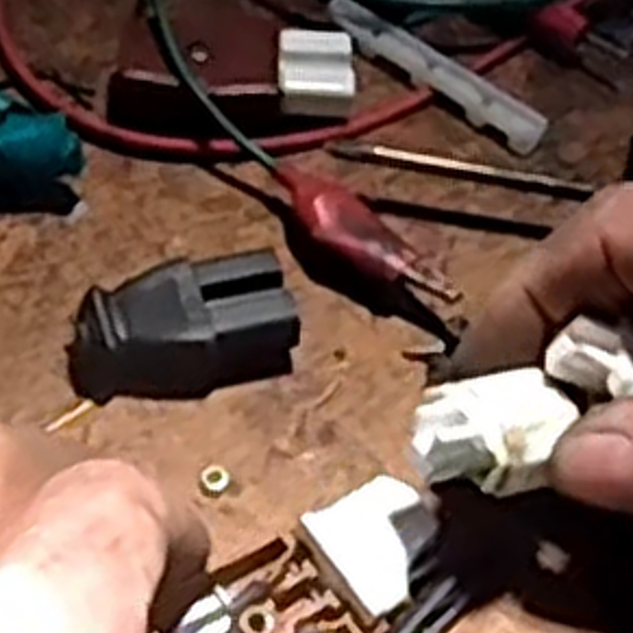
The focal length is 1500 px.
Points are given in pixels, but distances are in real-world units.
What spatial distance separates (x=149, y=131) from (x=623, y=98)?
12.2cm

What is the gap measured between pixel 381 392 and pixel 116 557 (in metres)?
0.116

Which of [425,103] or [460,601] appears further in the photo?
[425,103]

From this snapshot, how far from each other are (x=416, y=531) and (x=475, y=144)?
0.390 ft

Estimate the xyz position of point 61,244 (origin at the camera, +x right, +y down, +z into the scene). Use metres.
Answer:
(-0.060, -0.017, 0.348)

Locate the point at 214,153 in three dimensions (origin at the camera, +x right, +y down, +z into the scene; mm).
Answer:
(-25, -40, 365)

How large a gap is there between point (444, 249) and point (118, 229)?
0.077m

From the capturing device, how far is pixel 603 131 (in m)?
0.379

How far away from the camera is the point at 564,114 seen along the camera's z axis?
15.13 inches

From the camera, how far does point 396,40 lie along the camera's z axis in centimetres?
38.9

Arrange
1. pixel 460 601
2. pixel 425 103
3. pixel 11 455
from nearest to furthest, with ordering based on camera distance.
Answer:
pixel 11 455 < pixel 460 601 < pixel 425 103

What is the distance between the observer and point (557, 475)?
0.281m

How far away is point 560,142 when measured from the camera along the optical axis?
37.8 centimetres

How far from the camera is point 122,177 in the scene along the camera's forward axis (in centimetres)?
36.2

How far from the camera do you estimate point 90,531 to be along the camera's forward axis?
0.225 meters

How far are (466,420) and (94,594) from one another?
90mm

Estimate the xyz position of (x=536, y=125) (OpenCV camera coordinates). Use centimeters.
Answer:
(5.5, -4.8, 37.4)

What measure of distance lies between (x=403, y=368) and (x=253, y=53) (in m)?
0.091

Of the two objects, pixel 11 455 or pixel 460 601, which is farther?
pixel 460 601

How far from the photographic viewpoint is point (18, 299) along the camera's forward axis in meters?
0.339

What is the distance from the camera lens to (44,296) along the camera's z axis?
34.0cm

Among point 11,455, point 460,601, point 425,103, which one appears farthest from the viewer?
point 425,103
